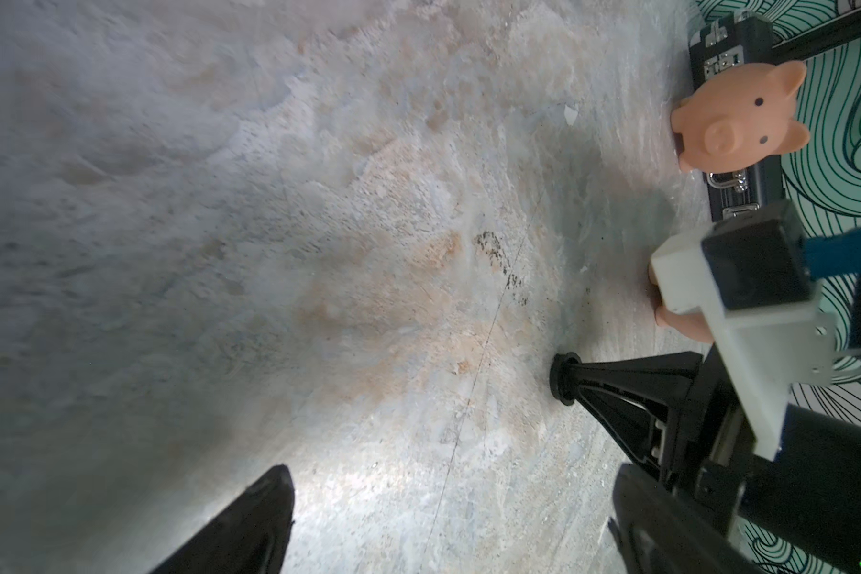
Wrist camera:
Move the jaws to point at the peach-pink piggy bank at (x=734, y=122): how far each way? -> Right 30.2 centimeters, up 8.6 centimeters
